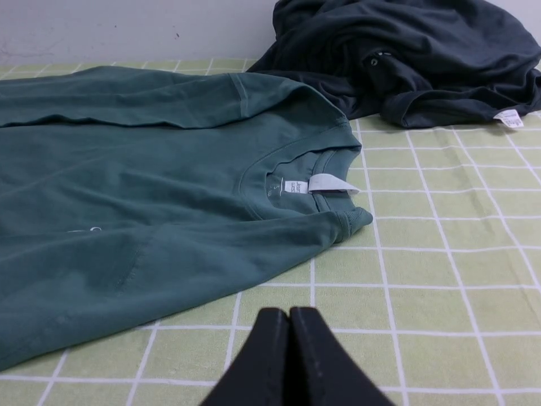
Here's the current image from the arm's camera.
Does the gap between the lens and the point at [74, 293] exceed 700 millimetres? no
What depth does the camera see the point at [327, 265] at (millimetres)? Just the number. 364
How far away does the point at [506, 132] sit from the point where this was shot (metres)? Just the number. 0.528
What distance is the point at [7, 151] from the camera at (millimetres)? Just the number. 501
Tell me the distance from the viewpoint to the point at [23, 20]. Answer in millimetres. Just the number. 731
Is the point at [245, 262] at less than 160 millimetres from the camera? no
